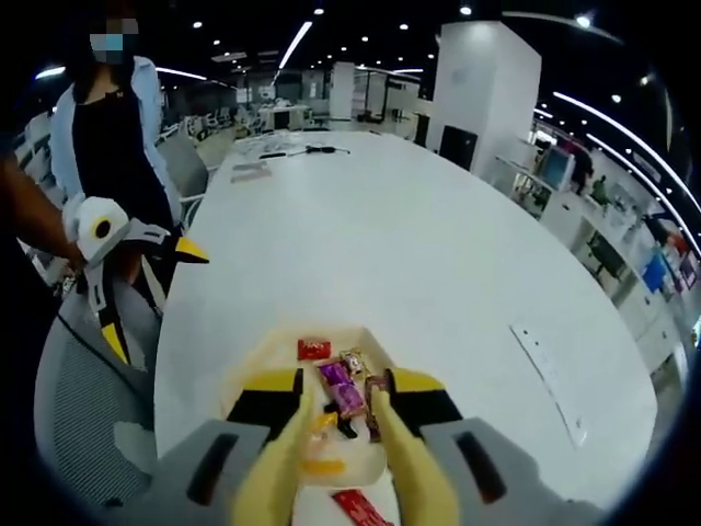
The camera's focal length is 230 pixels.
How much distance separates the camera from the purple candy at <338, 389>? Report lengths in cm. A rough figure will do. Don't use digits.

Twenty-two centimetres

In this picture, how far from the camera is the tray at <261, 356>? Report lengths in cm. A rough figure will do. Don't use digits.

Twenty-five centimetres

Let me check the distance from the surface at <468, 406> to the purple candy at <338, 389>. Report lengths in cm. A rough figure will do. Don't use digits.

Eighteen centimetres

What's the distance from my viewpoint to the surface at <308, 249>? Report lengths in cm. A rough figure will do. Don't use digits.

Forty-four centimetres

